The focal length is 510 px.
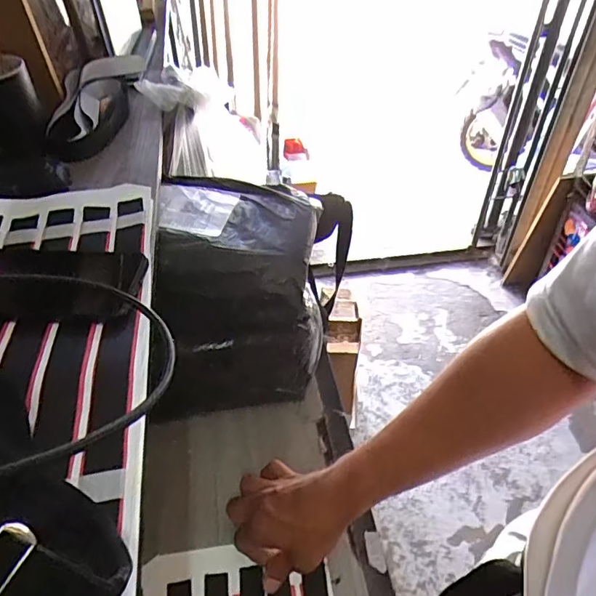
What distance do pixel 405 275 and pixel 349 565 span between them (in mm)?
1627

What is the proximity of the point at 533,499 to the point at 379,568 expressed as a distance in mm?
1061

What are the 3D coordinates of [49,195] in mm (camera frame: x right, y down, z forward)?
(-262, -108, 537)

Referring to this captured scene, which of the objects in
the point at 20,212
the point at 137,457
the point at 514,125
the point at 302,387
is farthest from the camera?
the point at 514,125

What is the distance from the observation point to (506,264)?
2.011 metres

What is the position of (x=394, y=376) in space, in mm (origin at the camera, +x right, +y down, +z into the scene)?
(330, 270, 1748)

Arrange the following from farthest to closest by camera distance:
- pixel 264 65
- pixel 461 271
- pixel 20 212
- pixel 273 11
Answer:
pixel 461 271 > pixel 264 65 > pixel 273 11 > pixel 20 212

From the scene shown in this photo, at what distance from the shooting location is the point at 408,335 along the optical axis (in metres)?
1.874

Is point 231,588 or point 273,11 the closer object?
point 231,588

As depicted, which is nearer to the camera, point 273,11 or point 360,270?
point 273,11

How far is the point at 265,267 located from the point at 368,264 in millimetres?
1611

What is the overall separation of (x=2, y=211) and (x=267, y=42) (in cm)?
123.1

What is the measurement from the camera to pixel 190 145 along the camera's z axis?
2.373 feet

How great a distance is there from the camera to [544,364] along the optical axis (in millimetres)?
396

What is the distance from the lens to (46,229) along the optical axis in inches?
19.45

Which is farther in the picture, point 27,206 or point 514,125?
point 514,125

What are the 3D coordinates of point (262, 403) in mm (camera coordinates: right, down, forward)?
(-48, 142, 685)

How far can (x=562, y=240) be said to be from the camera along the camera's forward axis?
1.641 metres

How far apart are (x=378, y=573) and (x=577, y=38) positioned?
1518mm

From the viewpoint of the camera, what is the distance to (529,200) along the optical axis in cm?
188.4

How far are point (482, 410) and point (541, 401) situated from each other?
1.80 inches

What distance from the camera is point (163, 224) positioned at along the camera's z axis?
0.551 meters

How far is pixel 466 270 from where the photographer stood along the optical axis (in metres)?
2.075
